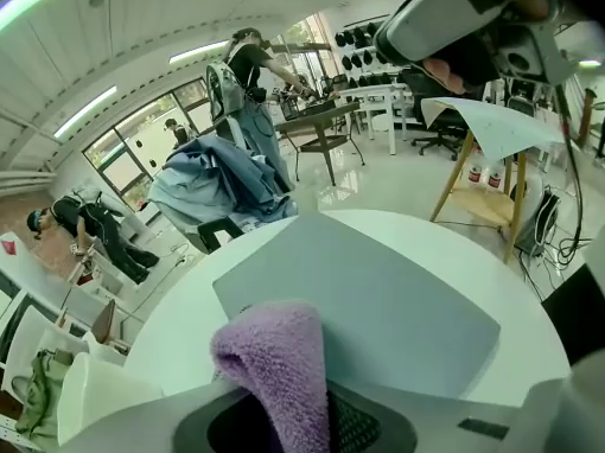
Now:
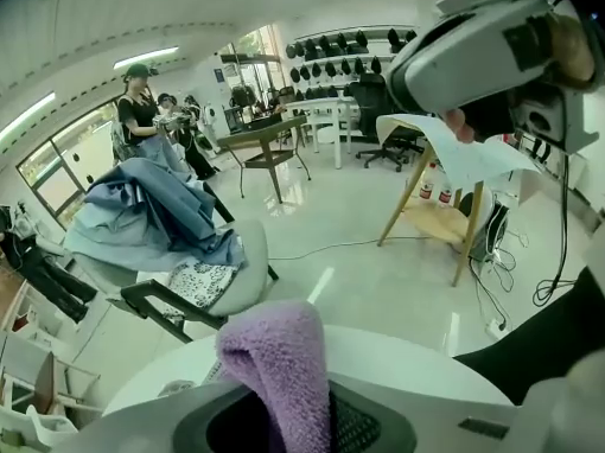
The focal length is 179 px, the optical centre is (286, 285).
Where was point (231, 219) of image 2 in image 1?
[288, 190]
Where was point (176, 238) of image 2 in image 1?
[240, 201]
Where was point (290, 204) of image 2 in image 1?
[343, 189]
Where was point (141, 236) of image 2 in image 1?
[212, 198]
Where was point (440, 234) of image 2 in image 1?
[487, 217]
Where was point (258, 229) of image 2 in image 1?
[310, 197]
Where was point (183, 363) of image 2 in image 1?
[251, 238]
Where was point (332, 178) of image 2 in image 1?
[386, 164]
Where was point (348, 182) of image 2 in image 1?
[402, 168]
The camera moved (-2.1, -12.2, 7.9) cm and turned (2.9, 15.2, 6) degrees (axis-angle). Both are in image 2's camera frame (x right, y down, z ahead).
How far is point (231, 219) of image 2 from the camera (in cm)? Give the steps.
Same point in image 1: (288, 190)
Lens distortion: too large to triangulate
Depth ≈ 72.0 cm
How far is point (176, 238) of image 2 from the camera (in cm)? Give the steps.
Same point in image 1: (240, 201)
Lens distortion: too large to triangulate
Depth ≈ 55.4 cm
